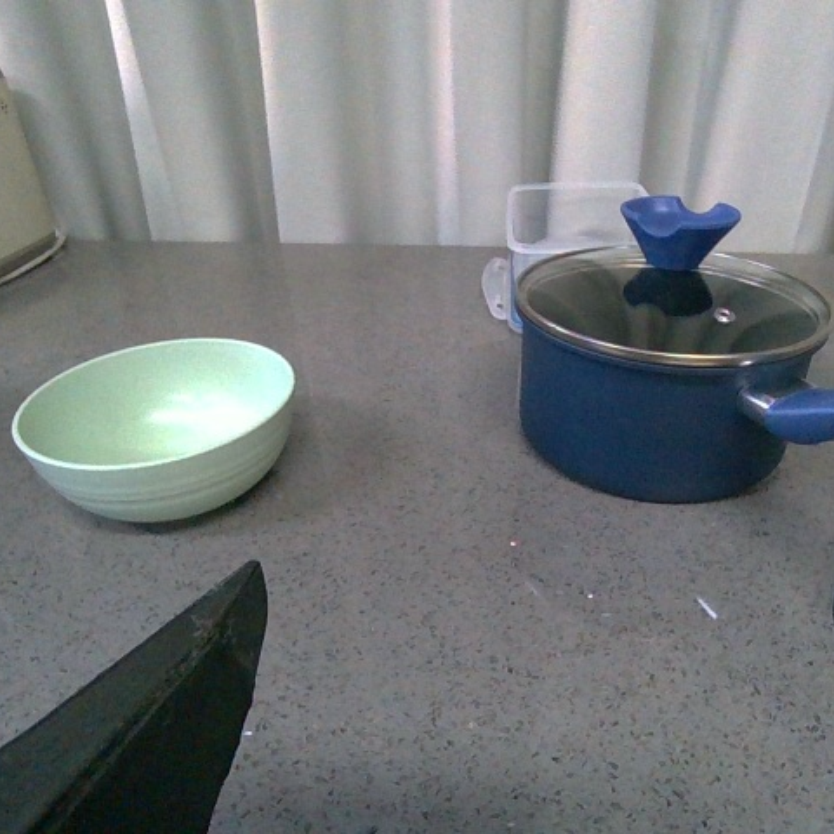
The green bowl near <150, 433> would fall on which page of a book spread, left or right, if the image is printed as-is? left
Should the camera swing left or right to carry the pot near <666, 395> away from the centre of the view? left
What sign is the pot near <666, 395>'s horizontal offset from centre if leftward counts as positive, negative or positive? negative
